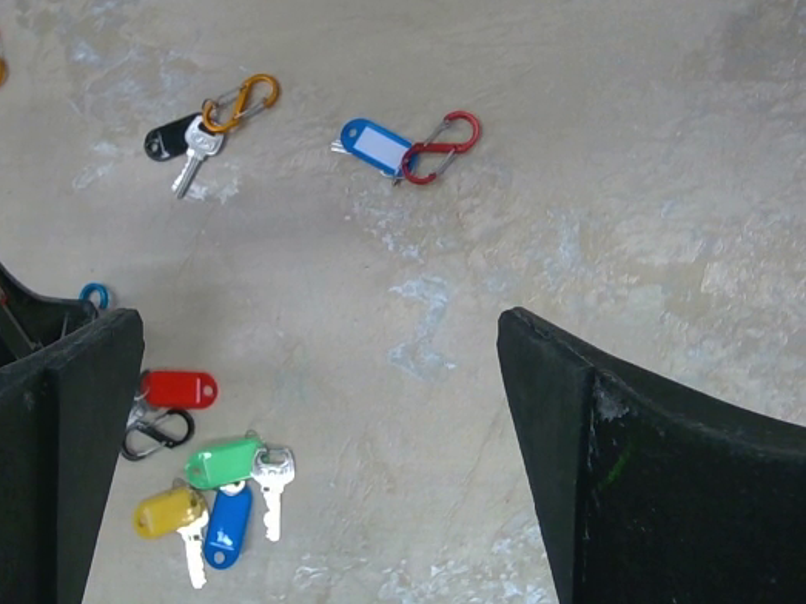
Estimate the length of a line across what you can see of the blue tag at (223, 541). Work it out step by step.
Real size ≈ 4.1 cm
Edges: (218, 569), (233, 495)
Size in pixels = √((233 - 218)² + (569 - 495)²) = 76 px
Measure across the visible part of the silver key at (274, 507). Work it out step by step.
Real size ≈ 5.2 cm
Edges: (274, 449), (274, 541)
Size in pixels = 541 - 449 = 92 px
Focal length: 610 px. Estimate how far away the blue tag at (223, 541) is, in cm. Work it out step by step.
Depth = focal length · real size / size in pixels = 610 · 4.1 / 76 = 32.9 cm
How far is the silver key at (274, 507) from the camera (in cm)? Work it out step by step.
Depth = focal length · real size / size in pixels = 610 · 5.2 / 92 = 34.5 cm
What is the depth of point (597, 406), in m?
0.097
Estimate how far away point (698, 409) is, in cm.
8.3
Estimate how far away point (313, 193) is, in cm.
36.4
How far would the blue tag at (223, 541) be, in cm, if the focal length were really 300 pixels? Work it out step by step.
Depth = focal length · real size / size in pixels = 300 · 4.1 / 76 = 16.2 cm
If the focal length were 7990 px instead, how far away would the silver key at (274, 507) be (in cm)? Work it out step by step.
Depth = focal length · real size / size in pixels = 7990 · 5.2 / 92 = 451.6 cm
